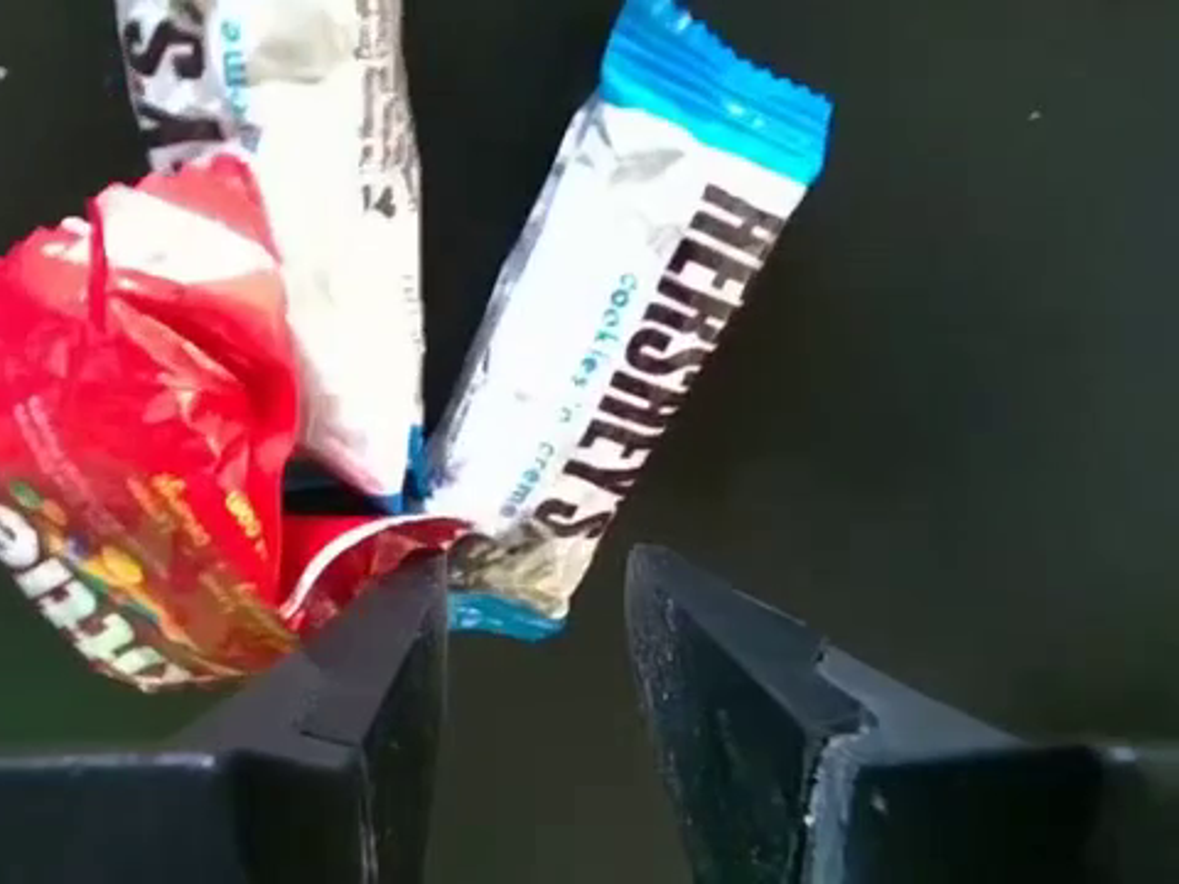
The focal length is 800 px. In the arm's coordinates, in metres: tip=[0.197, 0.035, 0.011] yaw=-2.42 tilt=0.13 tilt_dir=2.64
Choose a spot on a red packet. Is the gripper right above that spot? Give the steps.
Red packet: pixel (89, 455)
Where the gripper would land: (550, 576)
Gap right in the image ≈ -0.050 m
Gap up in the image ≈ 0.028 m
Image right, in the arm's axes = (cos(yaw), sin(yaw)) = (cos(-2.42), sin(-2.42)) = (-0.751, -0.661)
Image up, in the arm's axes = (-sin(yaw), cos(yaw)) = (0.661, -0.751)
Move = gap right × image right + gap up × image up = -0.050 × (-0.751, -0.661) + 0.028 × (0.661, -0.751) = (0.056, 0.012) m
New position = tip + move = (0.197, 0.035) + (0.056, 0.012) = (0.253, 0.047) m
Distance to move = √(0.056² + 0.012²) = 0.057 m
Lined up (within 0.02 m)? 0.057 ≥ 0.02, so no
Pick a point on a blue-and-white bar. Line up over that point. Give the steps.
Blue-and-white bar: pixel (617, 345)
Where the gripper would land: (550, 576)
Gap right in the image ≈ 0.007 m
Gap up in the image ≈ 0.034 m
Image right, in the arm's axes = (cos(yaw), sin(yaw)) = (cos(-2.42), sin(-2.42)) = (-0.751, -0.661)
Image up, in the arm's axes = (-sin(yaw), cos(yaw)) = (0.661, -0.751)
Move = gap right × image right + gap up × image up = 0.007 × (-0.751, -0.661) + 0.034 × (0.661, -0.751) = (0.017, -0.030) m
New position = tip + move = (0.197, 0.035) + (0.017, -0.030) = (0.214, 0.005) m
Distance to move = √(0.017² + (-0.030)²) = 0.034 m
Already lined up (within 0.02 m)? 0.034 ≥ 0.02, so no
